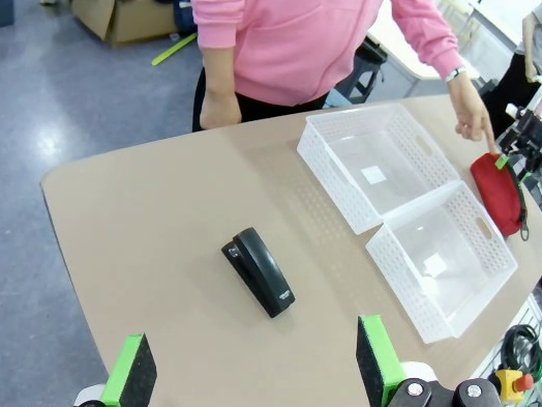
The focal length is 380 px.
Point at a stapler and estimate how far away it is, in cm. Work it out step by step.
Location: (259, 272)
Edge pixels: (234, 235), (287, 307)
Size in the image = √((287 − 234)² + (307 − 235)²) = 89 px
Actual size ≈ 11.4 cm
Distance = focal length × actual size ÷ size in the image = 380 × 11.4 ÷ 89 = 48.7 cm
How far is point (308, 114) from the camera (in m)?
0.712
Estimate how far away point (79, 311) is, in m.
1.271
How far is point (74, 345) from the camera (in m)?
1.205
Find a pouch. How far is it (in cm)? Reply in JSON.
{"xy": [499, 192], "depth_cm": 72.8}
